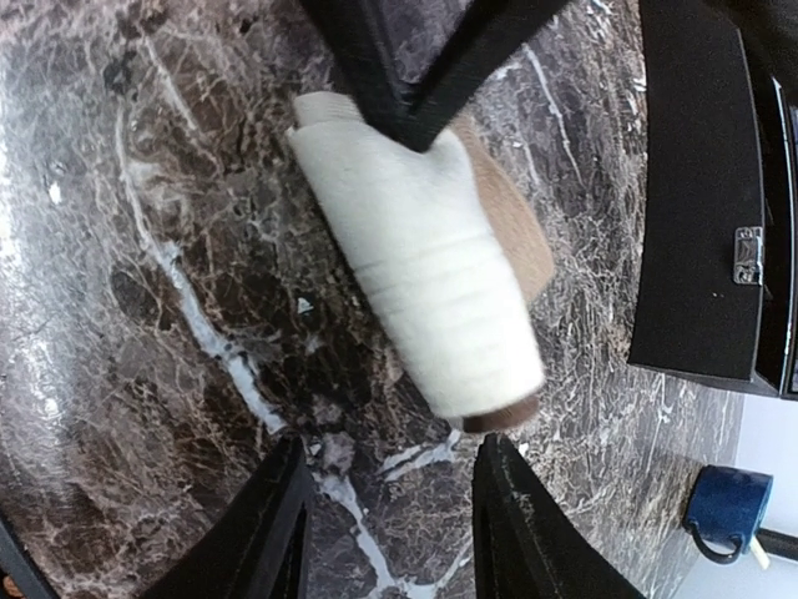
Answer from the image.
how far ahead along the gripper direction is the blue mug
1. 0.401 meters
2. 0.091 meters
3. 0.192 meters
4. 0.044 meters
2.

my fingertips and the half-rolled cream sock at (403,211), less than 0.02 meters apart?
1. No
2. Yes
1.

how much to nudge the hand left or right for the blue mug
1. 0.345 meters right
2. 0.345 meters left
1.

